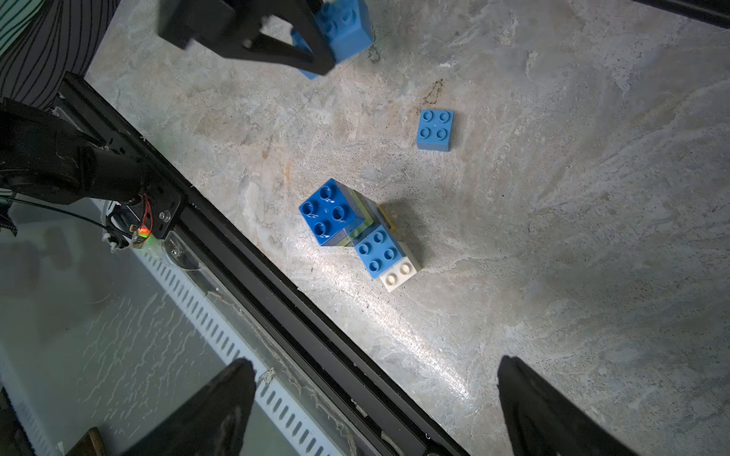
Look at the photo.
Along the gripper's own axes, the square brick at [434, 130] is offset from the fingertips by 58 millimetres to the right, 54 millimetres up and 196 millimetres forward.
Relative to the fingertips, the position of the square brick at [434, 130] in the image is higher.
